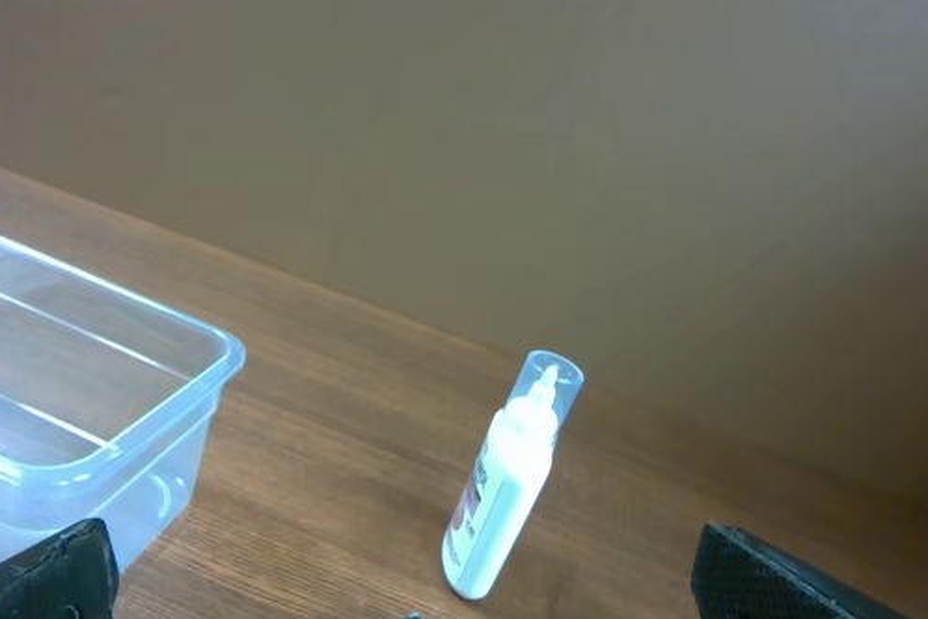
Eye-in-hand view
how far ahead of the gripper tips is the bottle along its axis
(Unit: cm)
Answer: 16.8
teleop check: sideways distance from claw to the bottle? (Unit: cm) Use signs: + is right.
Answer: 4.1
